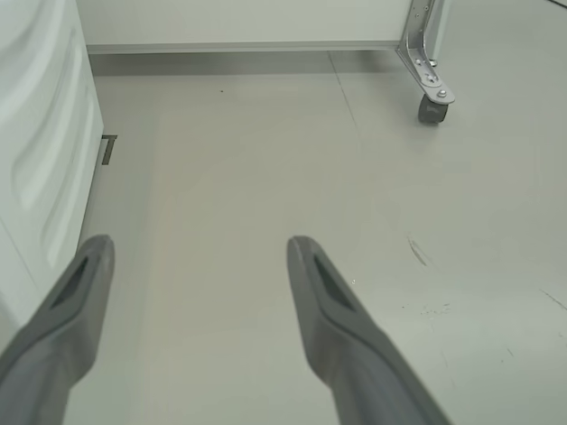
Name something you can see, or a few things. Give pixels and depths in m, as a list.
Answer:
- caster [430, 106]: 0.862 m

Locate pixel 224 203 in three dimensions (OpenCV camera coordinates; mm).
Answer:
(-95, -16, 698)

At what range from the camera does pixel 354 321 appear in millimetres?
90

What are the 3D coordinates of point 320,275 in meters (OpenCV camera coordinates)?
(0.008, 0.014, 0.105)

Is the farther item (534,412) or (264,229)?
(264,229)

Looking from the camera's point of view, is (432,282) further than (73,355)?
Yes

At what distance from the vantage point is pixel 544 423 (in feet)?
1.686

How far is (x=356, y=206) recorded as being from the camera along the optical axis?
2.373 ft

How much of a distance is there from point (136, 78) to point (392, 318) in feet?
2.339

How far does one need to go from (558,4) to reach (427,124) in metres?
0.781

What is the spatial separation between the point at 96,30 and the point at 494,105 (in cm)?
78.0

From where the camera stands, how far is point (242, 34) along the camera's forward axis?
87.3 cm

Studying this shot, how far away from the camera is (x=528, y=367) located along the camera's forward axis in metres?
0.562

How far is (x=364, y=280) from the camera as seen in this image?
2.048 ft

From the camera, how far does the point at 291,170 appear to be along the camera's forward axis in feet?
2.522

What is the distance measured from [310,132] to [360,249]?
283 millimetres

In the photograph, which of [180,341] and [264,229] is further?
[264,229]

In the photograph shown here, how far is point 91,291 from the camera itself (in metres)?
0.084
